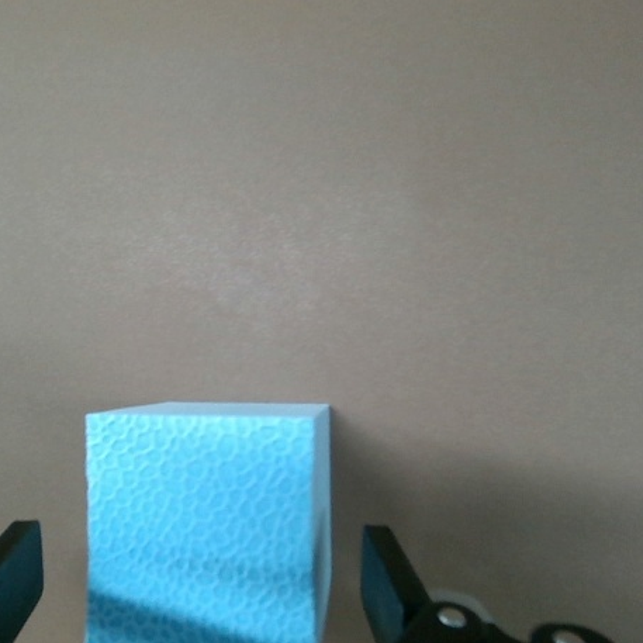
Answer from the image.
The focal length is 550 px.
the sky-blue blue block seen at (208, 494) distance (gripper tips):
3.6 cm
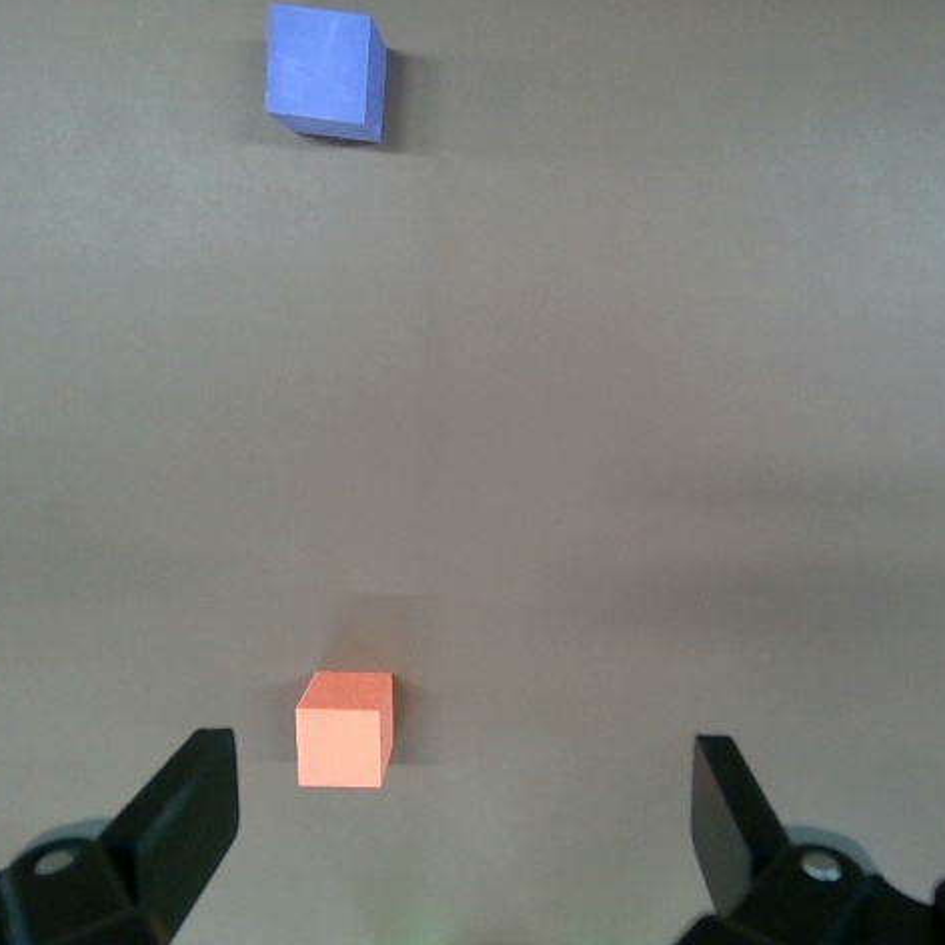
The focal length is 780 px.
the orange block seen at (347, 705) distance (gripper tips):
42.9 cm
